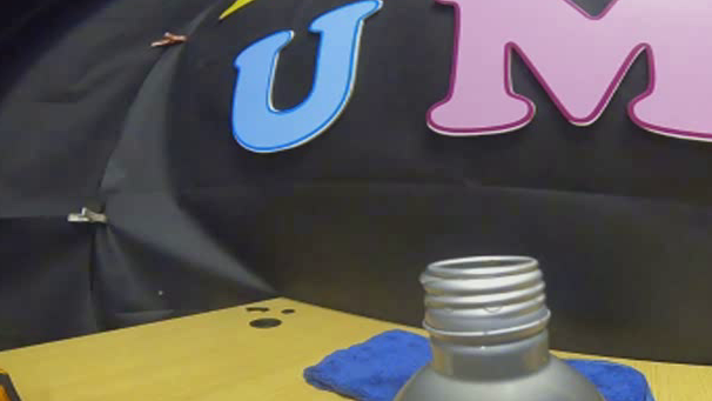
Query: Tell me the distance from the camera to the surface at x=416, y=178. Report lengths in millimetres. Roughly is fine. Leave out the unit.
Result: 468
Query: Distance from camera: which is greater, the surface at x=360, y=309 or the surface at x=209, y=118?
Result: surface at x=209, y=118
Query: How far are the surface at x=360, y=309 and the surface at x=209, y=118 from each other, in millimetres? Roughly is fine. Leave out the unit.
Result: 514
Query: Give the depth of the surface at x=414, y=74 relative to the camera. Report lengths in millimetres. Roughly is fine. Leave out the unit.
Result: 463
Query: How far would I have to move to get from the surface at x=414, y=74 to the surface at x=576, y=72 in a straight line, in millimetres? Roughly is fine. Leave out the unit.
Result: 193
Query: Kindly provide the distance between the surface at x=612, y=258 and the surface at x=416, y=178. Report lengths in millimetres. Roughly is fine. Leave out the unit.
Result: 249
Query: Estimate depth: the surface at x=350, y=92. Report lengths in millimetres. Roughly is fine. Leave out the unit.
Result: 521
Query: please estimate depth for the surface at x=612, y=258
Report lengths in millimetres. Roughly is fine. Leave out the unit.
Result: 325
